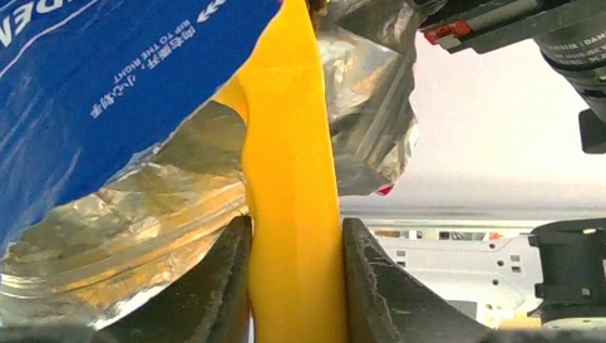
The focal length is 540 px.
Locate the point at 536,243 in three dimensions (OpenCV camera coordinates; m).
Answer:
(0.218, 0.067, 0.500)

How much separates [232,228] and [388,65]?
0.406 feet

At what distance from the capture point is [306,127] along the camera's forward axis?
124mm

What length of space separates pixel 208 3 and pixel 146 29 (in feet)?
0.047

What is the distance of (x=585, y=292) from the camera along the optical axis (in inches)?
18.68

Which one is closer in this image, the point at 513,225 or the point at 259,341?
the point at 259,341

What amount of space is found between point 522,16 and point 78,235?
0.169 meters

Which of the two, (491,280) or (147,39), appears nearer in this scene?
(147,39)

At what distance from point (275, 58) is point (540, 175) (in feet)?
2.504

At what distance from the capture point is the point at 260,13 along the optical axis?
0.343 feet

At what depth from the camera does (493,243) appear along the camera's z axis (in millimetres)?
515

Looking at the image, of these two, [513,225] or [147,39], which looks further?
[513,225]

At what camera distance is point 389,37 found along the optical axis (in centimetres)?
22.3

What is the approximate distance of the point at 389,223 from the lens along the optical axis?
84.3cm

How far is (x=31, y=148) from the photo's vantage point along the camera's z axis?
0.118 m

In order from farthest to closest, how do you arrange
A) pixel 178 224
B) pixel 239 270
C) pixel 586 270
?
pixel 586 270, pixel 178 224, pixel 239 270

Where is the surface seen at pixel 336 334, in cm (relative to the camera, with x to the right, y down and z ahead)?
(0.7, 3.2, 10.8)

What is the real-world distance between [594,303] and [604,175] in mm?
385

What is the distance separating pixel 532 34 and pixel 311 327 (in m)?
0.150

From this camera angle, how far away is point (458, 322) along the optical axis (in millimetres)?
77

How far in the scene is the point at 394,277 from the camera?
9.8 cm

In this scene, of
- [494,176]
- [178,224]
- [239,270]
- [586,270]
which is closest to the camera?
[239,270]

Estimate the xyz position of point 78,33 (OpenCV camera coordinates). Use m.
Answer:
(-0.048, -0.029, 0.115)
